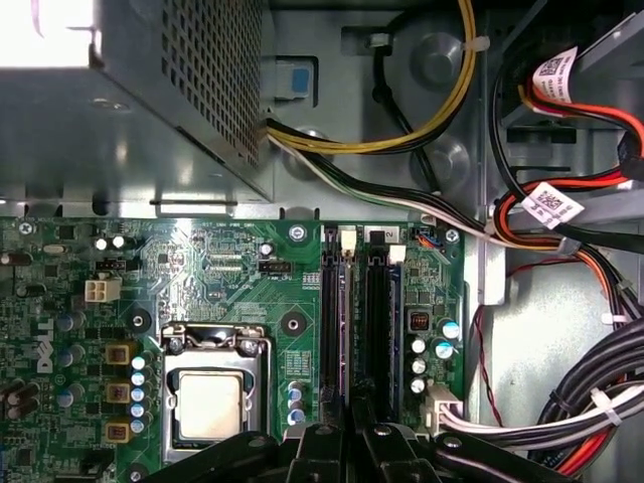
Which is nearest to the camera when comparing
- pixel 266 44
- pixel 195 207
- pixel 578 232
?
pixel 578 232

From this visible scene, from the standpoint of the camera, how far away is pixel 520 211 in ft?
0.524

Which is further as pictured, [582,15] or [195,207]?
[195,207]

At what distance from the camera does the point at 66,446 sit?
19.1cm

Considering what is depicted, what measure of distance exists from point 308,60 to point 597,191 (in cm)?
14.3

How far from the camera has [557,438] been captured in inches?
5.31

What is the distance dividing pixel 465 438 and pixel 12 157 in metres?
0.143

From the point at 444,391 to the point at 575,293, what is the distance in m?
0.091

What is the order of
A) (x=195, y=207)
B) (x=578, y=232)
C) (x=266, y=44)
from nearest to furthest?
(x=578, y=232)
(x=266, y=44)
(x=195, y=207)

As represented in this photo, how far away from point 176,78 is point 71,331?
0.549 ft

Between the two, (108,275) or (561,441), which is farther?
(108,275)

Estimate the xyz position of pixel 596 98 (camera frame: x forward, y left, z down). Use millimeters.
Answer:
(149, -104, -56)

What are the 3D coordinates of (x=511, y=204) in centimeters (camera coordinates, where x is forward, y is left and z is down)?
(15.9, -7.6, -1.6)

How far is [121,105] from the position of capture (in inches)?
2.46

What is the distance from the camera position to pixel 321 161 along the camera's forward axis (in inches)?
7.07

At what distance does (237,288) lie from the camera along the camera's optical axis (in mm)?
190

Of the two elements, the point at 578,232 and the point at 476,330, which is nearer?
the point at 578,232

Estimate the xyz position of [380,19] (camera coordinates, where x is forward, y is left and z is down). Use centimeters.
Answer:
(19.9, -3.0, -11.4)

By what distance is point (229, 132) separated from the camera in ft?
0.379

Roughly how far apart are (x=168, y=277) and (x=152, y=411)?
2.53 inches

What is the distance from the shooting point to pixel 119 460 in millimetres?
191

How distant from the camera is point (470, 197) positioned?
0.648 ft

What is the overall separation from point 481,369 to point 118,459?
18.2 centimetres
